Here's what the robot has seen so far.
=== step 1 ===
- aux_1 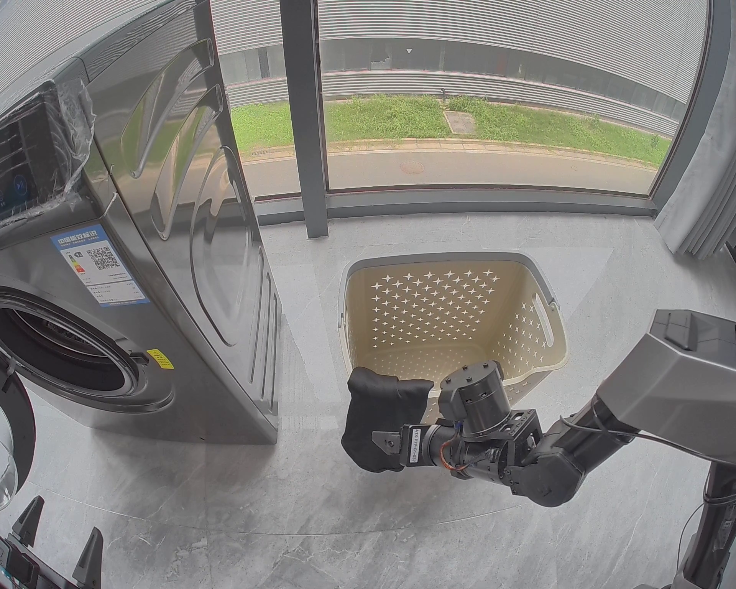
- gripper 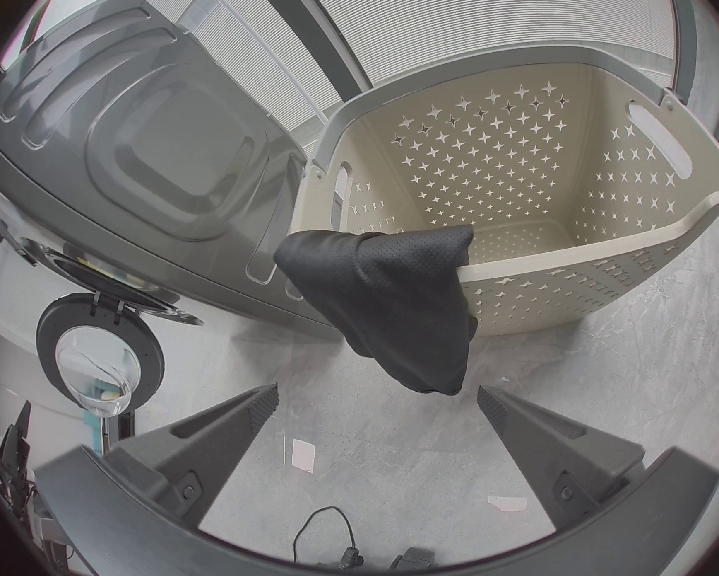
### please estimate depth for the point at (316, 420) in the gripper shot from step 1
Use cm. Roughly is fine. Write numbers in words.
Forty-eight centimetres.

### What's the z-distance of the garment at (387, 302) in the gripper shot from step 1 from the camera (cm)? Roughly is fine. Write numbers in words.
Eleven centimetres.

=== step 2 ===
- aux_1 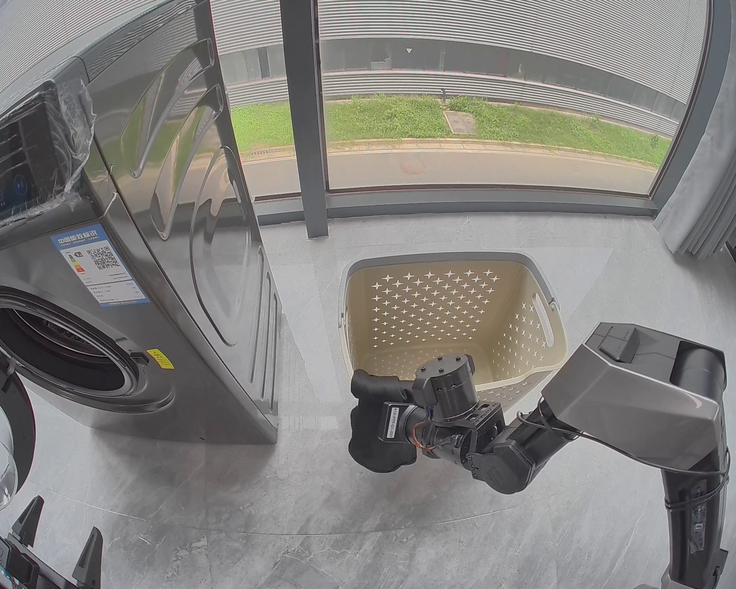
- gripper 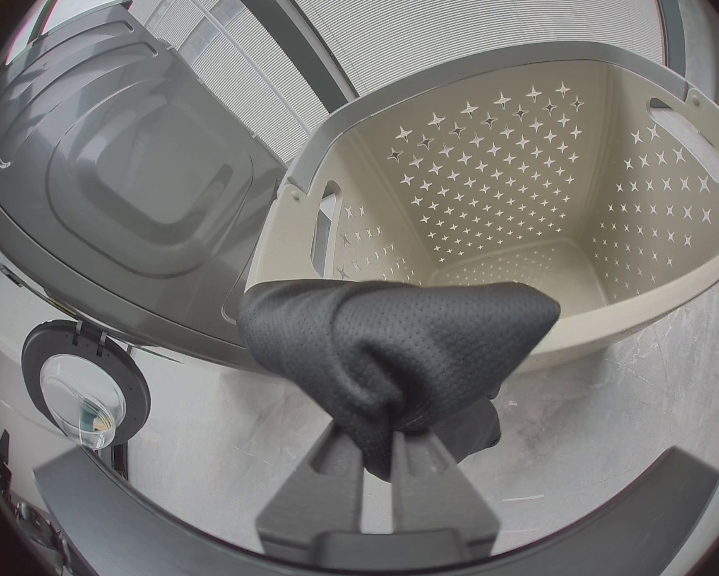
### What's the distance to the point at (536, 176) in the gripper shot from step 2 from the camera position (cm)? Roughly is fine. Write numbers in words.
Twenty-two centimetres.

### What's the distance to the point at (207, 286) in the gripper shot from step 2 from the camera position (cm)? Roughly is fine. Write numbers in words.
Twenty-four centimetres.

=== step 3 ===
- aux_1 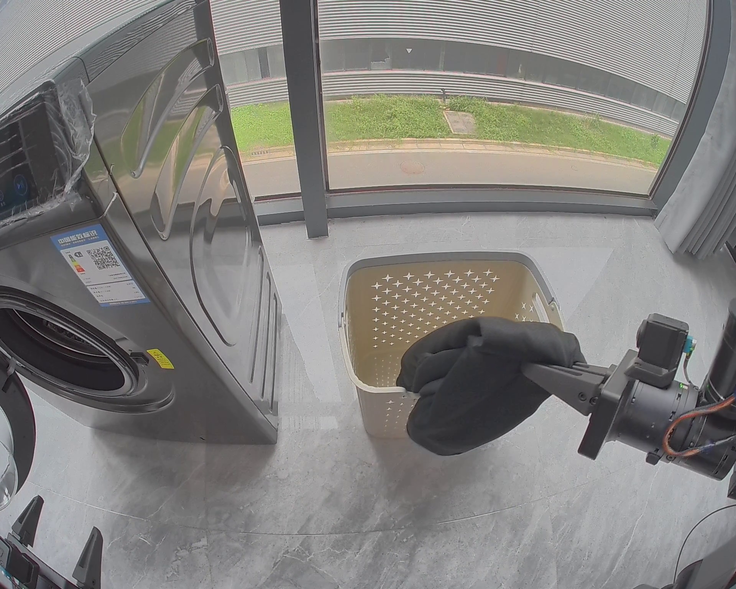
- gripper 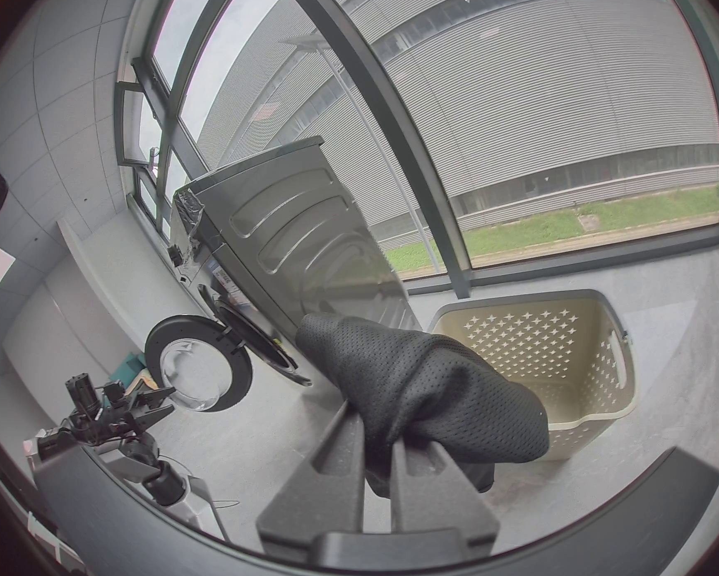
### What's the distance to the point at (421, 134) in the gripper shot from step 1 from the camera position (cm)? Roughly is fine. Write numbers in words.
Twenty-five centimetres.

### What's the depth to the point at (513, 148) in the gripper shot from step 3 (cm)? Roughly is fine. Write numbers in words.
Fifty-six centimetres.

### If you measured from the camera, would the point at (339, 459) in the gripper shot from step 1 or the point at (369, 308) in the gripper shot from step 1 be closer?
The point at (369, 308) in the gripper shot from step 1.

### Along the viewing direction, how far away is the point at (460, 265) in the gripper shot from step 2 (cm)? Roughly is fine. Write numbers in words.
Forty-one centimetres.

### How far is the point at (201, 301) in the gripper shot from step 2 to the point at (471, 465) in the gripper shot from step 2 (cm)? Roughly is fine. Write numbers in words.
Forty-five centimetres.

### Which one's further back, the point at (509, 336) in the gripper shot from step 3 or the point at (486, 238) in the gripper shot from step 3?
The point at (486, 238) in the gripper shot from step 3.

